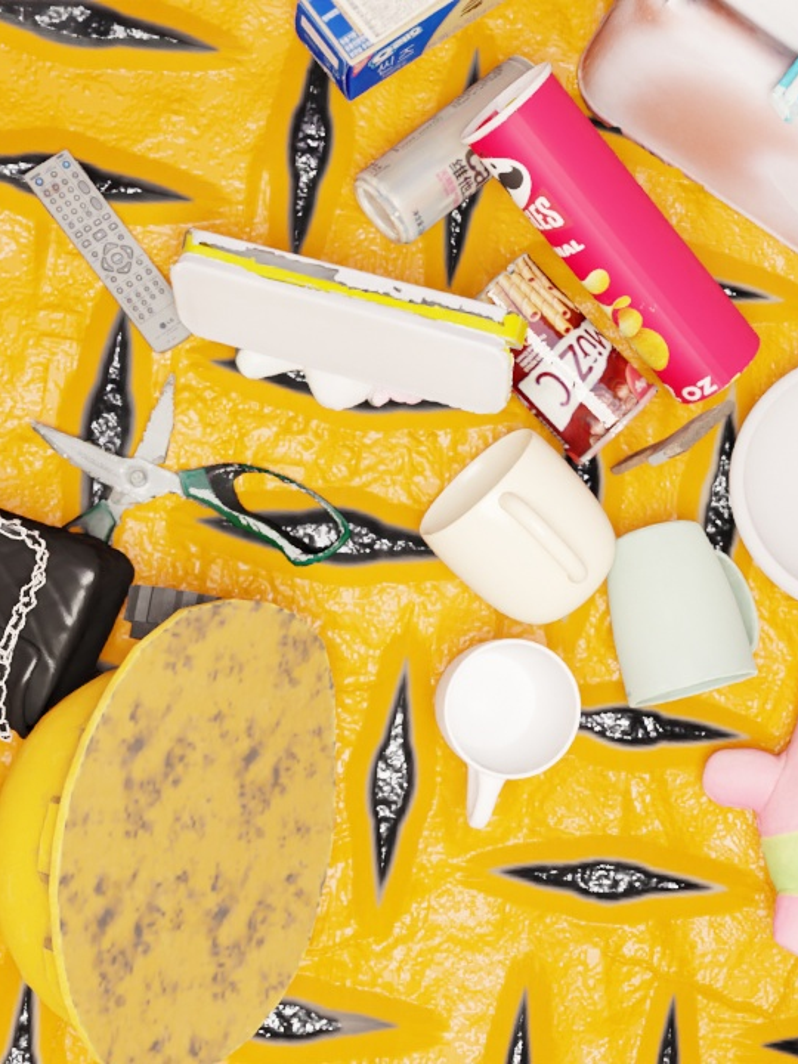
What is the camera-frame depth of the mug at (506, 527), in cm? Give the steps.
Edges: (461, 471), (586, 602)
Real span across the line of sight ~ 11.0 cm
Span in pixels = sqrt((586 - 461)**2 + (602 - 471)**2) = 181 px
Focal length ~ 1360 px
Distance from the camera = focal length * real span / span in pixels = 1360 * 11.0 / 181 = 82.7 cm
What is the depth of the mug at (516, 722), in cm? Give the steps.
Edges: (485, 641), (485, 826)
Real span across the line of sight ~ 11.3 cm
Span in pixels = 826 - 641 = 185 px
Distance from the camera = focal length * real span / span in pixels = 1360 * 11.3 / 185 = 83.1 cm
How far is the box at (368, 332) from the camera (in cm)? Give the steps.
Edges: (172, 287), (511, 375)
Real span across the line of sight ~ 20.6 cm
Span in pixels = sqrt((511 - 172)**2 + (375 - 287)**2) = 350 px
Distance from the camera = focal length * real span / span in pixels = 1360 * 20.6 / 350 = 80.0 cm
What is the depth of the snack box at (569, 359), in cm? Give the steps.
Edges: (486, 285), (624, 427)
Real span across the line of sight ~ 12.6 cm
Span in pixels = sqrt((624 - 486)**2 + (427 - 285)**2) = 198 px
Distance from the camera = focal length * real span / span in pixels = 1360 * 12.6 / 198 = 86.5 cm
